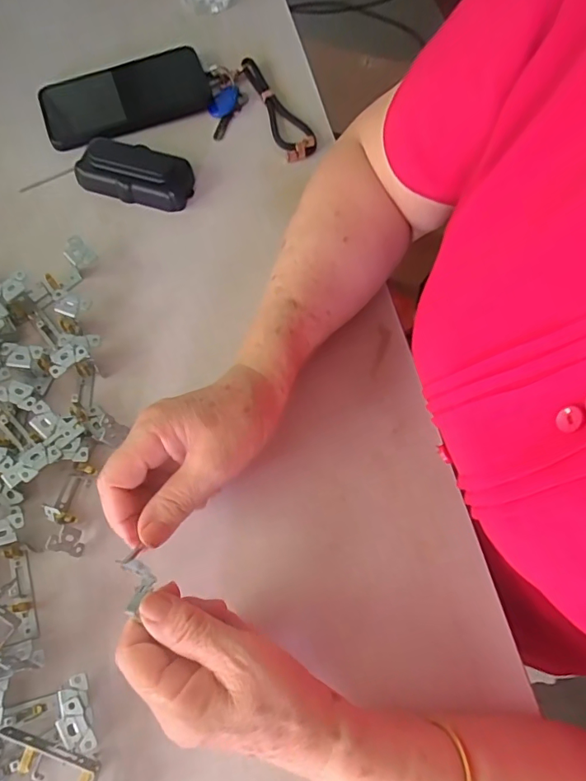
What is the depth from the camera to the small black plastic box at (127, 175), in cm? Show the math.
Edge pixels: (75, 163), (194, 191)
True size across the view ≈ 11.5 cm
Size in pixels = √((194 - 75)² + (191 - 163)²) = 122 px
Focal length ≈ 470 px
Depth = focal length · true size / size in pixels = 470 · 11.5 / 122 = 44.3 cm
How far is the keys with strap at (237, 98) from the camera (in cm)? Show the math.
Edge pixels: (213, 66), (292, 162)
True size across the view ≈ 12.3 cm
Size in pixels = √((292 - 213)² + (162 - 66)²) = 124 px
Depth = focal length · true size / size in pixels = 470 · 12.3 / 124 = 46.6 cm
